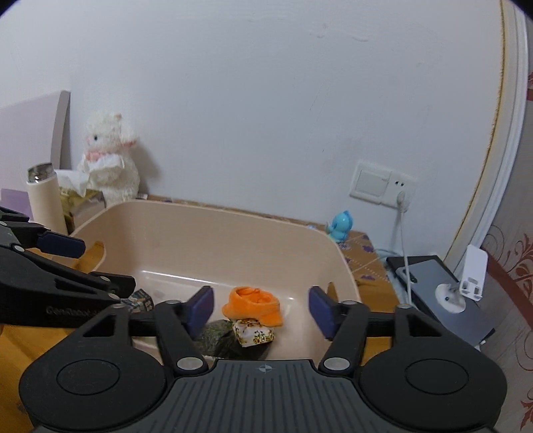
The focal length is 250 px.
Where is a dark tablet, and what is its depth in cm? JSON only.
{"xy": [420, 291], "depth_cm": 47.9}
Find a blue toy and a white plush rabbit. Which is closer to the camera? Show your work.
Blue toy: at (340, 226), depth ≈ 51.8 cm
White plush rabbit: at (112, 167), depth ≈ 43.1 cm
Compare the depths: 43.1 < 51.8
Closer to the camera: white plush rabbit
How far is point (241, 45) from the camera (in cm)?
41.0
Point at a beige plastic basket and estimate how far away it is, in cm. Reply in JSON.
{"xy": [233, 230], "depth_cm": 31.9}
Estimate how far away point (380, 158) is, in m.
0.516
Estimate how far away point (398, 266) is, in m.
0.555
